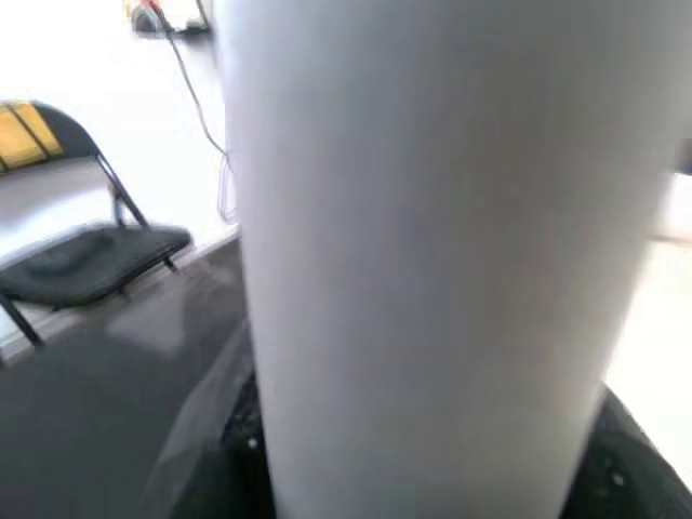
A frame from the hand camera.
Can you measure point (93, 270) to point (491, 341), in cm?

Approximately 102.2 cm.

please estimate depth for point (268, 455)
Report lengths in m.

Approximately 0.063 m.

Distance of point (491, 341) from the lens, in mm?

Approximately 52 mm.

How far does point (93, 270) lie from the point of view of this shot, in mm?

Approximately 914 mm.

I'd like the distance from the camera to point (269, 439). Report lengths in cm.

Approximately 6.2 cm.

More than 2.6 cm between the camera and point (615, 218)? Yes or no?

Yes.

